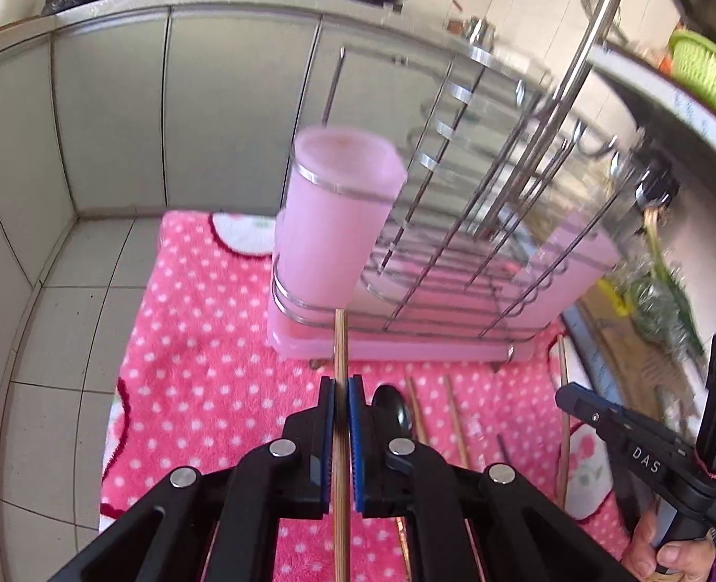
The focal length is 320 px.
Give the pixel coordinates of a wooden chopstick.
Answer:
[340, 348]

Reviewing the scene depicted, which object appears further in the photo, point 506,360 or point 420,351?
point 506,360

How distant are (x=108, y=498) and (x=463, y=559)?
0.224 metres

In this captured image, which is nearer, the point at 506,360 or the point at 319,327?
the point at 319,327

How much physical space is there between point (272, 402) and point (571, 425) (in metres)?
0.326

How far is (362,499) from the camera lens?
6.7cm

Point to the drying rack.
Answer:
(449, 265)

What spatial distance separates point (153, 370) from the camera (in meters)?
0.204

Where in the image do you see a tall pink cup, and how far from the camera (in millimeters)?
[338,211], 157 millimeters

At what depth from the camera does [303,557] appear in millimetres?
158

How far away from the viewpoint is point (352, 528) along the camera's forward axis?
0.596 feet

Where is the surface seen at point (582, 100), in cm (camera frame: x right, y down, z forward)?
(72.3, -61.5, 70.3)

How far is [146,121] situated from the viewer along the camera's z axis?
682 millimetres

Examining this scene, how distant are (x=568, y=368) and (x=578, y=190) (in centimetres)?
30.3

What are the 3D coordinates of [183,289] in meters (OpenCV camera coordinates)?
(-0.155, -0.003, 0.257)

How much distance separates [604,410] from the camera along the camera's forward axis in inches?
5.97

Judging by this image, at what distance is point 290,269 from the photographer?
20.4 cm

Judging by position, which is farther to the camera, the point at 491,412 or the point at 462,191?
the point at 462,191

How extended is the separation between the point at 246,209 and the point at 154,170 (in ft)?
1.160

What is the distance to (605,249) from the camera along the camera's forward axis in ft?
0.677
